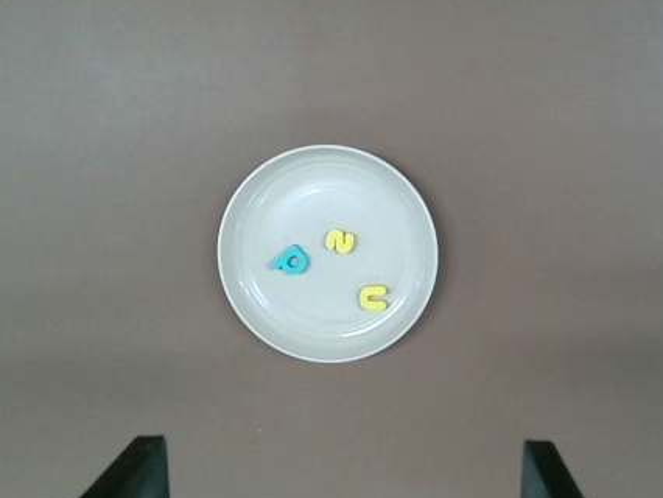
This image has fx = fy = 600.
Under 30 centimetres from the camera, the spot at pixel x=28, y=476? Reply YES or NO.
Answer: NO.
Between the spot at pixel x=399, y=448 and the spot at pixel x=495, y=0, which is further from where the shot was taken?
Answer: The spot at pixel x=399, y=448.
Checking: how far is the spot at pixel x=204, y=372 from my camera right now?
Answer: ~61 centimetres.
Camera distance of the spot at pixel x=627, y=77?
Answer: ~50 centimetres.
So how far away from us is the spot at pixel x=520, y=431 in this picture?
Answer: ~57 centimetres.
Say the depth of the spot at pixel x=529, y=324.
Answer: ~55 centimetres.
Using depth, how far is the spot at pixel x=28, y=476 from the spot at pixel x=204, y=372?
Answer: ~23 centimetres.
